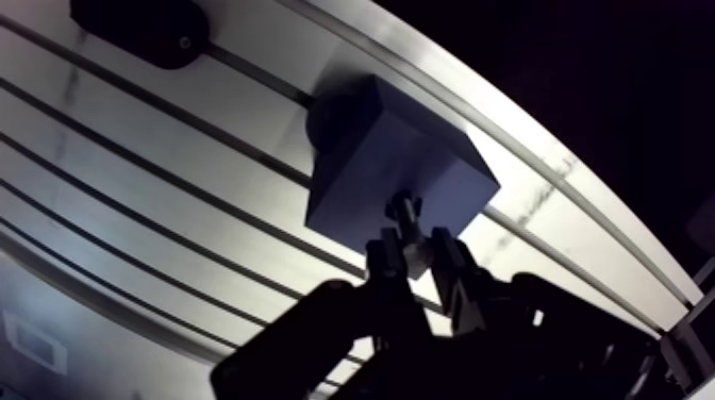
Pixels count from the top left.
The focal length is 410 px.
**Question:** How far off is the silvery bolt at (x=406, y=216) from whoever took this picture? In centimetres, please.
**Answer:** roughly 18.4 centimetres

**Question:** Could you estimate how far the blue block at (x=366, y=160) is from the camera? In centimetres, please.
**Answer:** roughly 19.1 centimetres

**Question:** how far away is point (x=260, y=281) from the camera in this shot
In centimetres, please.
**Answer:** roughly 33.0 centimetres

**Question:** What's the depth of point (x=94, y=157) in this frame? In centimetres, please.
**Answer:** roughly 26.9 centimetres

